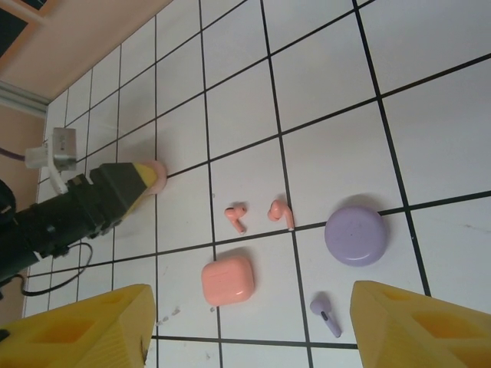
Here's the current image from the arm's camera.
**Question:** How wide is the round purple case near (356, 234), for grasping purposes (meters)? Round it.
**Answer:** 0.05

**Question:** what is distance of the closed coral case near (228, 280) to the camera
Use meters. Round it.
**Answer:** 0.30

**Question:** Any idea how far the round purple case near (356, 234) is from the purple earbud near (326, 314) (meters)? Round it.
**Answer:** 0.07

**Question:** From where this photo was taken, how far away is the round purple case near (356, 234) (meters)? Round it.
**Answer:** 0.24

